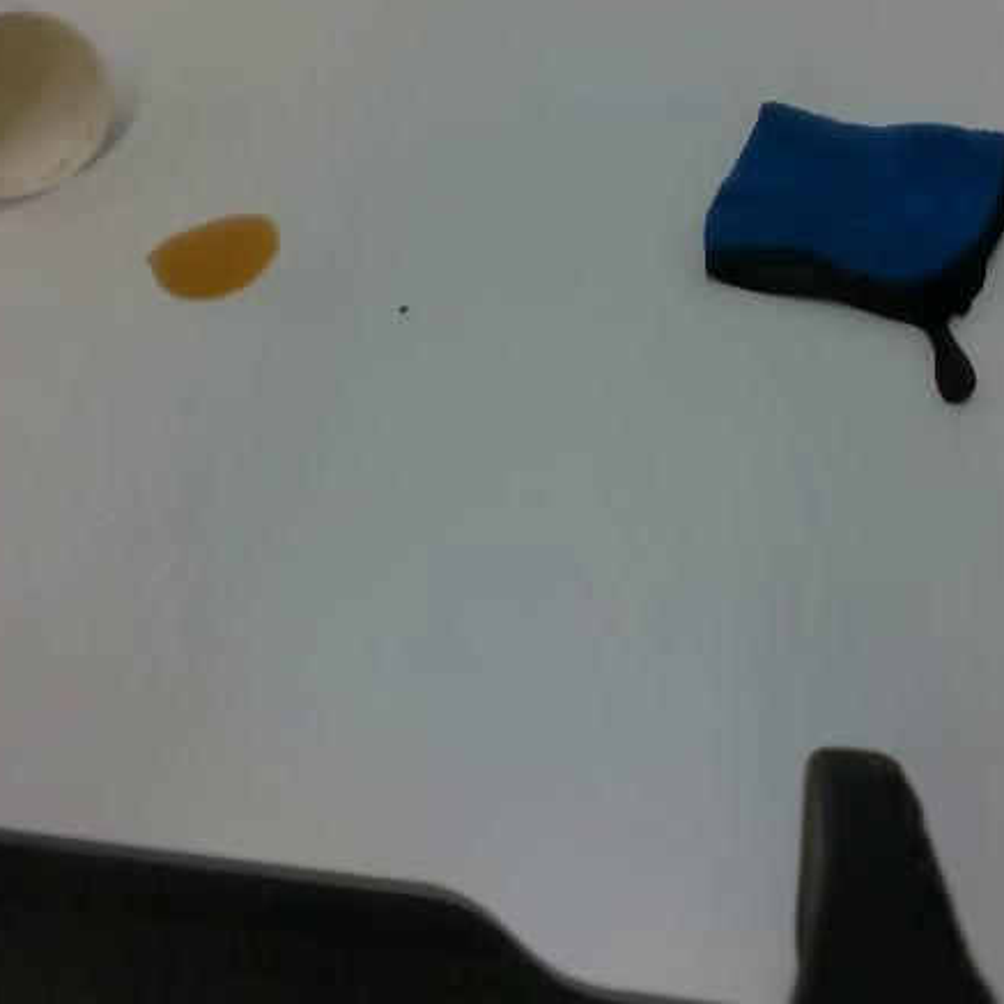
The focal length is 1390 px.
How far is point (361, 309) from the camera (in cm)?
60.6
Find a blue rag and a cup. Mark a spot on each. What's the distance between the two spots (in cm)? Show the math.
Blue rag: pixel (883, 221), depth ~ 59.2 cm
Cup: pixel (1, 86), depth ~ 62.1 cm
Offset in the image plane ~ 38.8 cm
Depth offset = 62.1 - 59.2 = 2.9 cm
Total distance = sqrt(offset in the image plane**2 + depth offset**2) = sqrt(38.8**2 + 2.9**2) = 38.9 cm
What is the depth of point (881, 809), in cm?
11.5
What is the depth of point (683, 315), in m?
0.590
